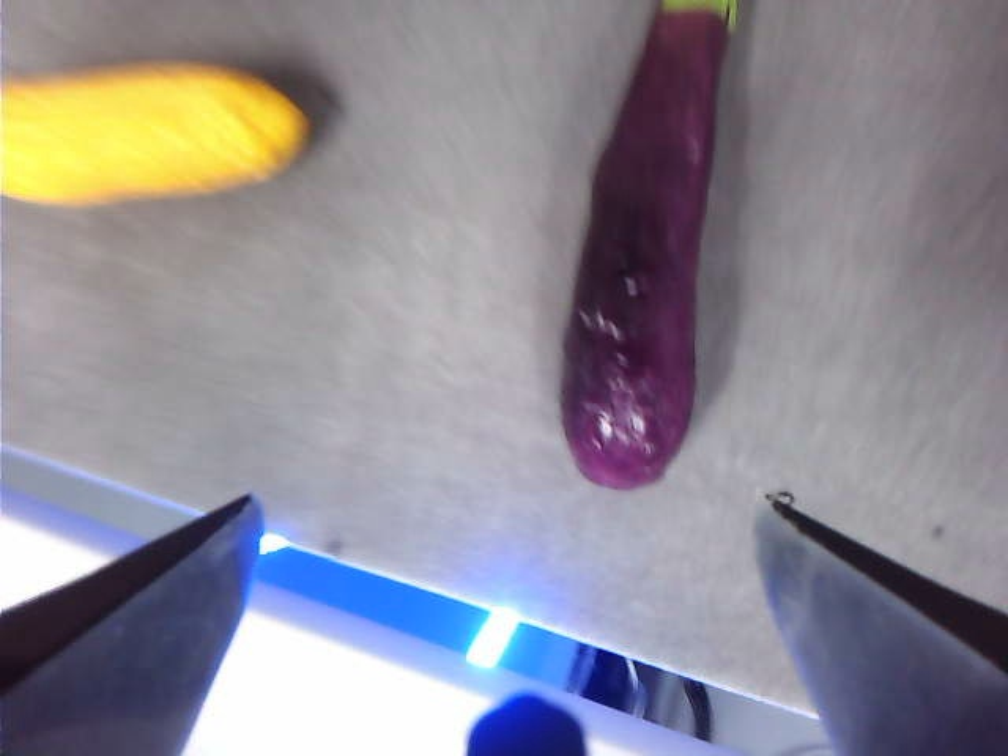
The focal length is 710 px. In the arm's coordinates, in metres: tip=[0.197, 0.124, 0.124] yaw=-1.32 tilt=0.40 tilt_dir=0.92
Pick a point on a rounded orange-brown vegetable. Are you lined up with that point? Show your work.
Rounded orange-brown vegetable: pixel (151, 129)
Where the gripper would land: (594, 459)
Gap right in the image ≈ -0.146 m
Gap up in the image ≈ 0.102 m
Image right, in the arm's axes = (cos(yaw), sin(yaw)) = (cos(-1.32), sin(-1.32)) = (0.248, -0.969)
Image up, in the arm's axes = (-sin(yaw), cos(yaw)) = (0.969, 0.248)
Move = gap right × image right + gap up × image up = -0.146 × (0.248, -0.969) + 0.102 × (0.969, 0.248) = (0.063, 0.167) m
New position = tip + move = (0.197, 0.124) + (0.063, 0.167) = (0.260, 0.291) m
Distance to move = √(0.063² + 0.167²) = 0.178 m
Lined up (within 0.02 m)? 0.178 ≥ 0.02, so no
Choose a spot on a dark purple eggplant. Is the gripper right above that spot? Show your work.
Dark purple eggplant: pixel (627, 345)
Where the gripper would land: (594, 459)
Gap right in the image ≈ 0.009 m
Gap up in the image ≈ 0.034 m
Image right, in the arm's axes = (cos(yaw), sin(yaw)) = (cos(-1.32), sin(-1.32)) = (0.248, -0.969)
Image up, in the arm's axes = (-sin(yaw), cos(yaw)) = (0.969, 0.248)
Move = gap right × image right + gap up × image up = 0.009 × (0.248, -0.969) + 0.034 × (0.969, 0.248) = (0.035, 0.000) m
New position = tip + move = (0.197, 0.124) + (0.035, 0.000) = (0.232, 0.124) m
Distance to move = √(0.035² + 0.000²) = 0.035 m
Lined up (within 0.02 m)? 0.035 ≥ 0.02, so no
